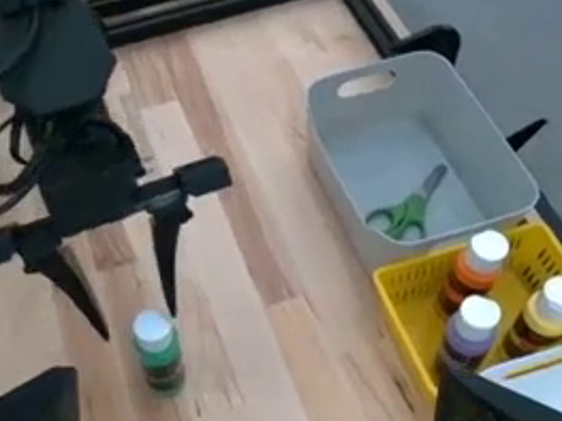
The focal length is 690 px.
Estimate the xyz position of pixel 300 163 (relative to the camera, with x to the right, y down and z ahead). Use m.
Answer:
(0.017, -0.046, 0.706)

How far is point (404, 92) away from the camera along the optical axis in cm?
70.7

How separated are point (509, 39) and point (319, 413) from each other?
1.822 m

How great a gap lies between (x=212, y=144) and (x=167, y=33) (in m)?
0.179

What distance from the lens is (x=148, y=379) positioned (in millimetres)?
528

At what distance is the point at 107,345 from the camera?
577 millimetres

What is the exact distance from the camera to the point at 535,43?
2128 millimetres

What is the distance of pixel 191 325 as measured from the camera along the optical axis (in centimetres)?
59.2

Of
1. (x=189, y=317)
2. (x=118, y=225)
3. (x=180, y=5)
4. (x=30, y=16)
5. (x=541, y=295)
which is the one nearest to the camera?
(x=30, y=16)

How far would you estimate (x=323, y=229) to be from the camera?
2.161 feet

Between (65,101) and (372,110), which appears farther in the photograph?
(372,110)

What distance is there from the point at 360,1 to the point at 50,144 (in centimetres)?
51.9

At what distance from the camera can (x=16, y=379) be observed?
1.818 feet

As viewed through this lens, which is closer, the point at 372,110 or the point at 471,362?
the point at 471,362

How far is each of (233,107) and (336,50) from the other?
14.2 centimetres

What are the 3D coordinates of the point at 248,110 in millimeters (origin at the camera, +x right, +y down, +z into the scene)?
(-36, -105, 748)

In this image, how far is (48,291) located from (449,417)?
55.7 centimetres

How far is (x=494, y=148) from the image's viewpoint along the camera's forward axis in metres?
0.633

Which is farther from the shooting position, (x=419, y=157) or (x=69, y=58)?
(x=419, y=157)

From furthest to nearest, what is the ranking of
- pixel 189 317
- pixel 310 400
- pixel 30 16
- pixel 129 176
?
pixel 189 317 > pixel 310 400 > pixel 129 176 > pixel 30 16

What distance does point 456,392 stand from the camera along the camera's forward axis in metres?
0.103

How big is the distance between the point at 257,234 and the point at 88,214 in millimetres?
250

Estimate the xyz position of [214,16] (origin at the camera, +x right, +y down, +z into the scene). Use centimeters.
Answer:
(-8.0, -22.4, 82.6)
